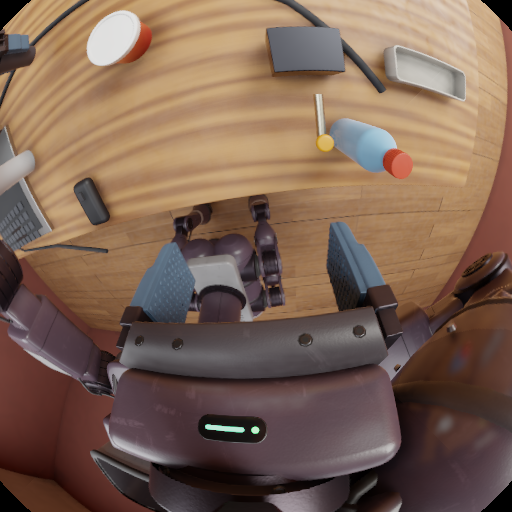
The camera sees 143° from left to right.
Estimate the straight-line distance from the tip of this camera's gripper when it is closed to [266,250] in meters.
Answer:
0.723

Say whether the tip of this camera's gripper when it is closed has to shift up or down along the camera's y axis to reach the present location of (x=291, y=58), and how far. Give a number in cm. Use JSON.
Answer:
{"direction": "up", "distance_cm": 23.0}

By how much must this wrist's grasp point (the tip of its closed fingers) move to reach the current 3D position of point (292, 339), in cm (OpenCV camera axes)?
(1.2, 2.7, -7.2)

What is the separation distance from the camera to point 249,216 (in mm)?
1240

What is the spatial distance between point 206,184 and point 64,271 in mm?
2551

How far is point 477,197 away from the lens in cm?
96.9

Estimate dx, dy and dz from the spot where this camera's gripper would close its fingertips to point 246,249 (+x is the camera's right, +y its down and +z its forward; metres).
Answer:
(-0.033, -0.023, 0.609)

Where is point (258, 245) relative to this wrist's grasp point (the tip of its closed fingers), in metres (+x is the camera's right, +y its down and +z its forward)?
(0.011, -0.040, 0.664)

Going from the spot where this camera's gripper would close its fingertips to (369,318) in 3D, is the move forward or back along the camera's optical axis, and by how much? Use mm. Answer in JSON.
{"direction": "back", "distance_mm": 72}

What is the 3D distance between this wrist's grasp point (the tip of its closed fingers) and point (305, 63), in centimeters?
23.6

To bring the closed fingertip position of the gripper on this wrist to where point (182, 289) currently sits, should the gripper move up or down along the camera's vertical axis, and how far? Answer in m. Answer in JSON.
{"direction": "down", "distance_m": 0.022}

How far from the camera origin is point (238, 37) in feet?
0.550

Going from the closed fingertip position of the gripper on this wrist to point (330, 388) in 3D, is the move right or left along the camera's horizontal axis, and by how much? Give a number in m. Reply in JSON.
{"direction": "right", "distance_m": 0.021}

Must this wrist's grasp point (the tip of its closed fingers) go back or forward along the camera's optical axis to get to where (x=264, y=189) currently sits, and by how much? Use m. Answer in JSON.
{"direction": "forward", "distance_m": 0.208}

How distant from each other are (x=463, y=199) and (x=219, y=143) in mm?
1916

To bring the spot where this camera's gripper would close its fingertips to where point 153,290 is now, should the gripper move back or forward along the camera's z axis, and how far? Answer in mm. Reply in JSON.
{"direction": "back", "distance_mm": 36}

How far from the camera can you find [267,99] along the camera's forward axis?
237 mm

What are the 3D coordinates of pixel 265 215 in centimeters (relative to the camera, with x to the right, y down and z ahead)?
(4.0, -17.1, 85.5)

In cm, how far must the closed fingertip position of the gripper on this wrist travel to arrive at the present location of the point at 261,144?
23.2

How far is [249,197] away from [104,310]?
248.4 cm
